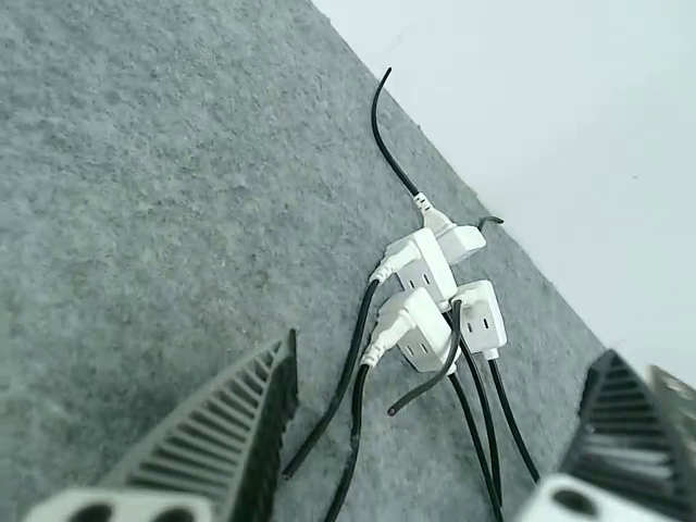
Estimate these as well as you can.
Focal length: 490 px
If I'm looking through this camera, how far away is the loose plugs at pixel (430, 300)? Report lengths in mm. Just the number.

294

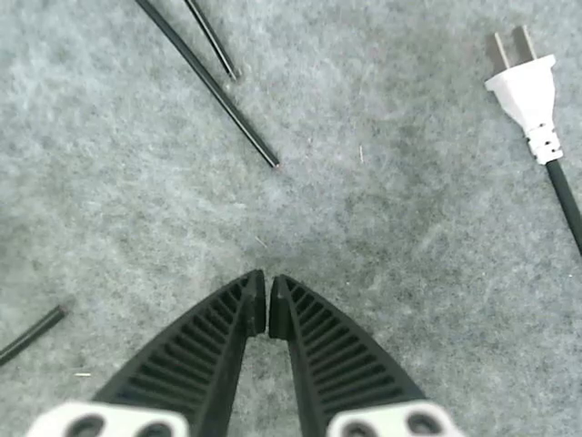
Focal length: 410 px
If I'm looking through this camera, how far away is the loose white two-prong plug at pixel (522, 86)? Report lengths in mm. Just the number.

147

